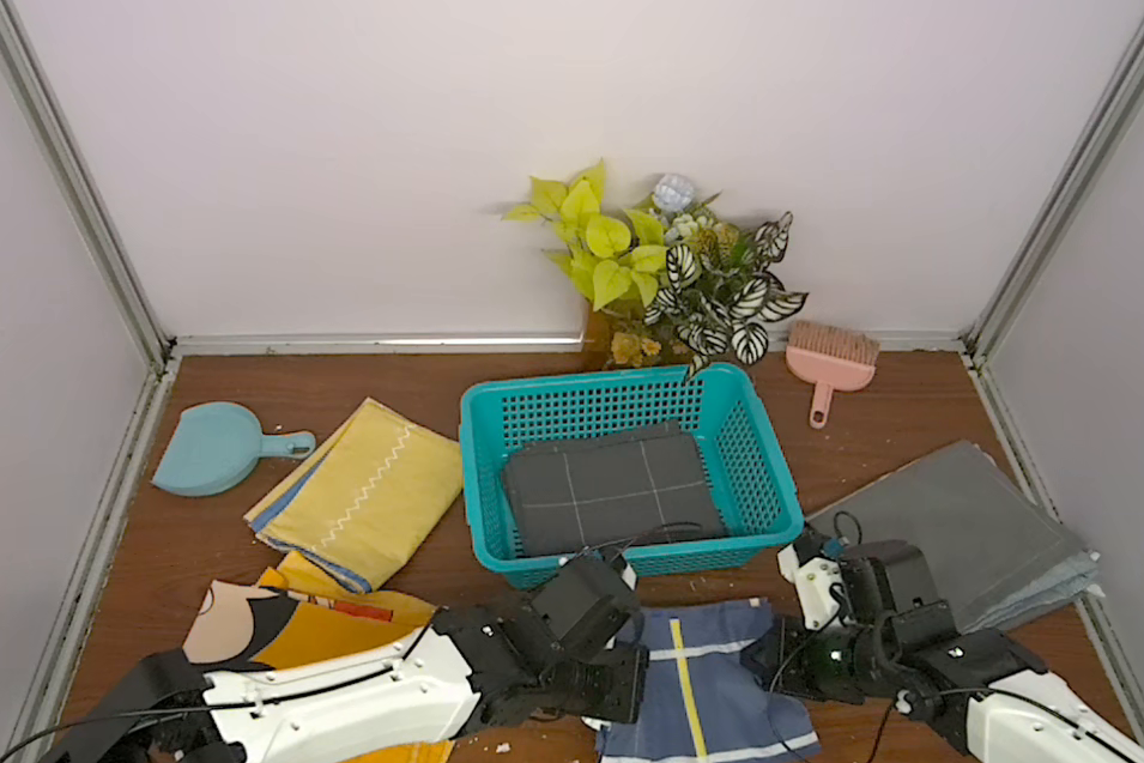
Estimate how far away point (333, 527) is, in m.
1.035
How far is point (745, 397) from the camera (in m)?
1.047
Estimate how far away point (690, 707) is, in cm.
84.5
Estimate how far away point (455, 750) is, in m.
0.872
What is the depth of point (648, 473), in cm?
106.6
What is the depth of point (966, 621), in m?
0.939
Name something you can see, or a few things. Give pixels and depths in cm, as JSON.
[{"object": "dark grey checked pillowcase", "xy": [643, 484], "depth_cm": 106.2}, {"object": "olive yellow zigzag pillowcase", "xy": [355, 506], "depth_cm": 105.1}, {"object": "artificial potted plant", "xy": [647, 307], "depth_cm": 92.6}]
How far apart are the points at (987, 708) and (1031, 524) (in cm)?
54.9
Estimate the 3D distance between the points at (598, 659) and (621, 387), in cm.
44.9
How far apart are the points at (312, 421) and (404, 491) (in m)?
0.178
